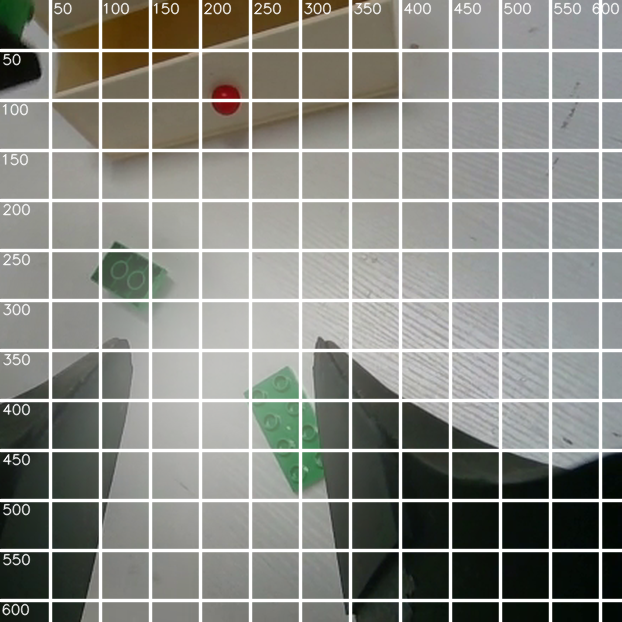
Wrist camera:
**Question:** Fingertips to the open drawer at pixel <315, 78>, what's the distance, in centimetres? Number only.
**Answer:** 26.1

